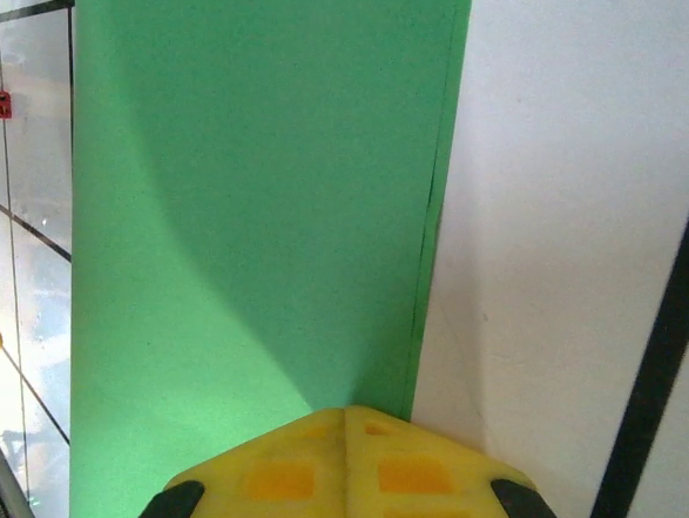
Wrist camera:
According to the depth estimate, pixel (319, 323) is 9.6 cm from the camera.
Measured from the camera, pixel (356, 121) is 8.4 cm away.
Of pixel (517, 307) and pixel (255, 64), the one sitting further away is pixel (255, 64).
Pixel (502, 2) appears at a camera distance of 6.6 cm.
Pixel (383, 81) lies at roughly 7.9 cm from the camera.
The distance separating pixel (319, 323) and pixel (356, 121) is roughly 4.1 cm.
